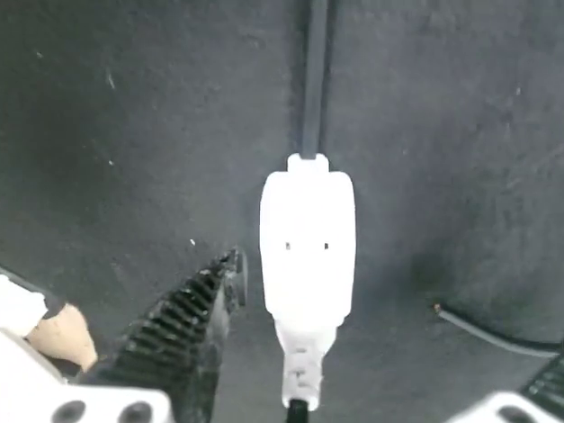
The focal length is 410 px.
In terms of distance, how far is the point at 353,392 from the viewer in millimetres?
190

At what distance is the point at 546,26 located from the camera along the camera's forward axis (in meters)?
0.11

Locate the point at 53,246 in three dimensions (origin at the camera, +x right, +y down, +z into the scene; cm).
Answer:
(-9.0, 1.4, 16.0)

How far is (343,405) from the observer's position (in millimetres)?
195

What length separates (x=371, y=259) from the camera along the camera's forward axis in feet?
0.50

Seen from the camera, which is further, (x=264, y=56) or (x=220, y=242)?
(x=220, y=242)

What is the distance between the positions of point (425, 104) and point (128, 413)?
0.11 meters

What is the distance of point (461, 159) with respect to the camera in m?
0.13

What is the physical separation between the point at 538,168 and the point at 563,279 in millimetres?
48

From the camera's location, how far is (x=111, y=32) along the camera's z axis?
119mm

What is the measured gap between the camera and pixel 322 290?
0.13 meters

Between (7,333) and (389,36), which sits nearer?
(389,36)

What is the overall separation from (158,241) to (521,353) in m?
0.15

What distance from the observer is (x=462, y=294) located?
0.16 m

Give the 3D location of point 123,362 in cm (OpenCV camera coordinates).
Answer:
(-3.2, 3.1, 8.4)

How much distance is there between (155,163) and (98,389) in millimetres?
81

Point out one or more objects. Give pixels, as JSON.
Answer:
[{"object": "dark cord", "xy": [313, 76]}]
